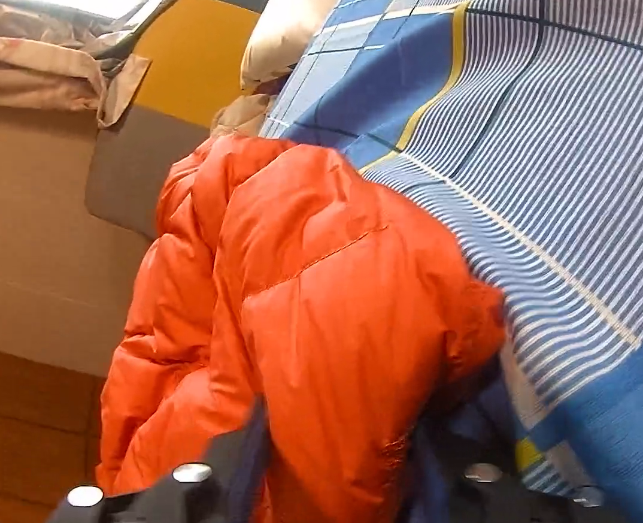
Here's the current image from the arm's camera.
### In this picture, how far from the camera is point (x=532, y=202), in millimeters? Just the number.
109

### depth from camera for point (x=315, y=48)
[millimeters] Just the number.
382

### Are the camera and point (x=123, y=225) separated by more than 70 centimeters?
Yes

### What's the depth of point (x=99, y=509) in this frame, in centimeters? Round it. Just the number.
6

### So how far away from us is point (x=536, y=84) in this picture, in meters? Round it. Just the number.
0.12

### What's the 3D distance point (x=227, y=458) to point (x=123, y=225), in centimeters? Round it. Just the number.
111

